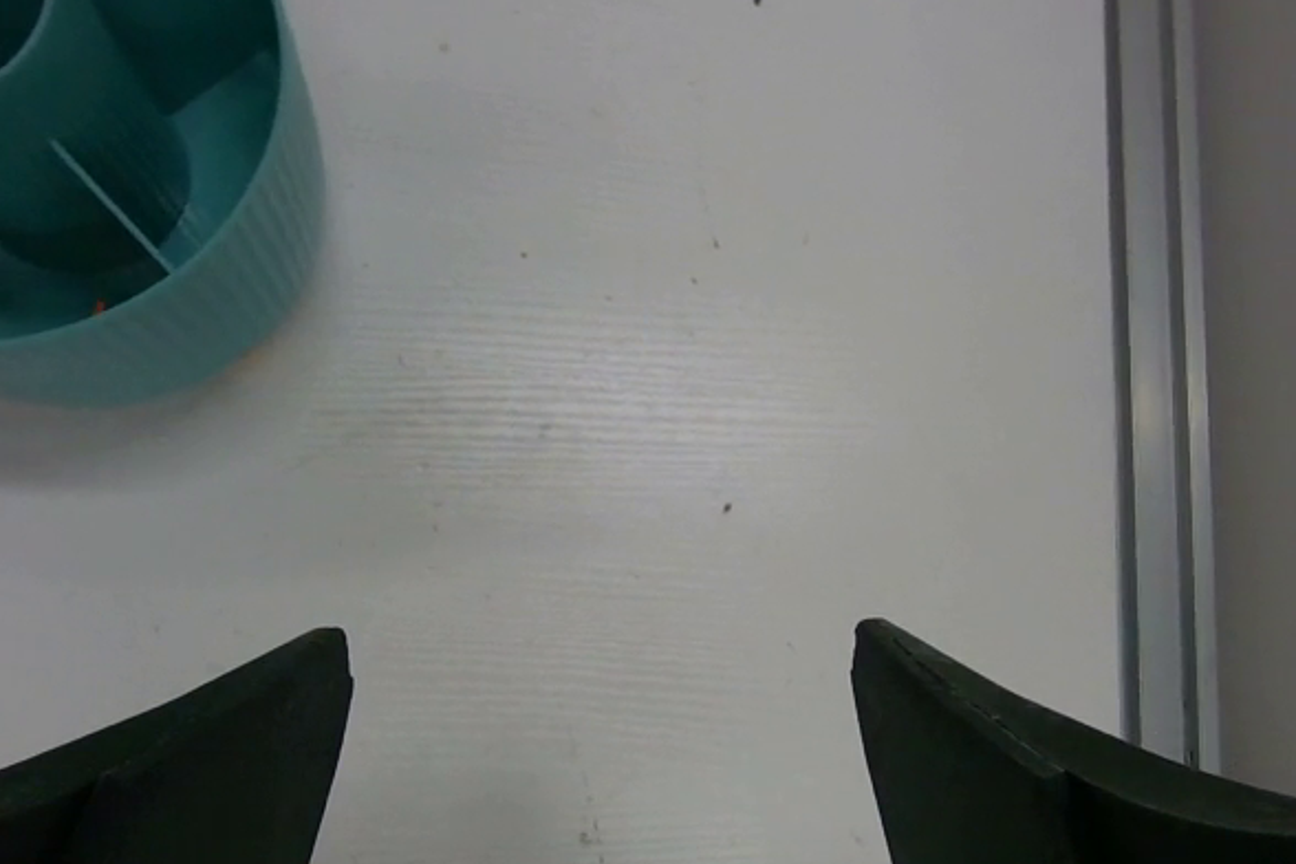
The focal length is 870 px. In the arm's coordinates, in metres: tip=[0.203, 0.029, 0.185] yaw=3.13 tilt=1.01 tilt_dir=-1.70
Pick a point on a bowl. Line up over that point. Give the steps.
Bowl: pixel (230, 281)
Where the gripper would land: (531, 641)
Gap right in the picture ≈ -0.086 m
Gap up in the picture ≈ 0.095 m
Picture right, in the arm's axes = (cos(yaw), sin(yaw)) = (cos(3.13), sin(3.13)) = (-1.000, 0.012)
Picture up, in the arm's axes = (-sin(yaw), cos(yaw)) = (-0.012, -1.000)
Move = gap right × picture right + gap up × picture up = -0.086 × (-1.000, 0.012) + 0.095 × (-0.012, -1.000) = (0.085, -0.096) m
Goal = tip + move = (0.203, 0.029) + (0.085, -0.096) = (0.288, -0.067) m
Length of the move = √(0.085² + (-0.096)²) = 0.128 m
Lined up before the move (within 0.02 m)? 0.128 ≥ 0.02, so no
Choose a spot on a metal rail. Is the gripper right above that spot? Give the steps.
Metal rail: pixel (1156, 369)
Where the gripper would land: (531, 641)
Gap right in the picture ≈ 0.273 m
Gap up in the picture ≈ 0.116 m
Picture right, in the arm's axes = (cos(yaw), sin(yaw)) = (cos(3.13), sin(3.13)) = (-1.000, 0.012)
Picture up, in the arm's axes = (-sin(yaw), cos(yaw)) = (-0.012, -1.000)
Move = gap right × picture right + gap up × picture up = 0.273 × (-1.000, 0.012) + 0.116 × (-0.012, -1.000) = (-0.274, -0.113) m
Goal = tip + move = (0.203, 0.029) + (-0.274, -0.113) = (-0.071, -0.084) m
Length of the move = √((-0.274)² + (-0.113)²) = 0.296 m
Lined up (within 0.02 m)? 0.296 ≥ 0.02, so no
